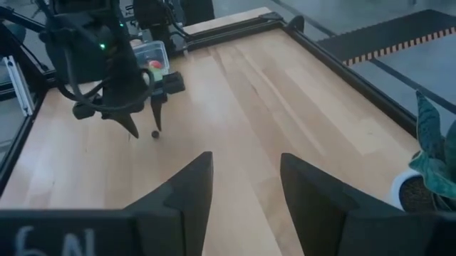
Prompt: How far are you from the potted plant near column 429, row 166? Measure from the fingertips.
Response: About 4.6 inches from the potted plant near column 429, row 166.

